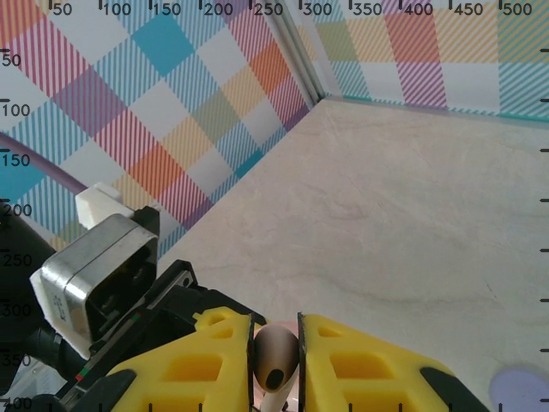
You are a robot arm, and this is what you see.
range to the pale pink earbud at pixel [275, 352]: 8.3 cm
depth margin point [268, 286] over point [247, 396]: 44.9 cm
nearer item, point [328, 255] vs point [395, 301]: Point [395, 301]
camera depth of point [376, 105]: 70.9 cm
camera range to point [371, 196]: 53.6 cm
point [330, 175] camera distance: 61.5 cm
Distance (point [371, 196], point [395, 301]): 18.3 cm
